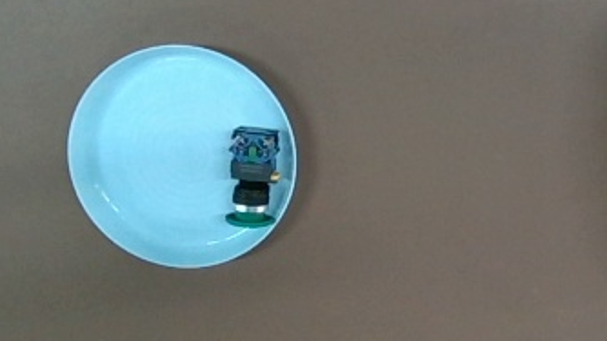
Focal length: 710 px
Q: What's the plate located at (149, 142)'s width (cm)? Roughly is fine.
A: 19
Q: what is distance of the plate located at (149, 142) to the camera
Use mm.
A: 581
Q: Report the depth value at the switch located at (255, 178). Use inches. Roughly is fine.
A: 22
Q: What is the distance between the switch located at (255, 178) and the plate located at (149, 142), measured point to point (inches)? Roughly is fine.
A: 4
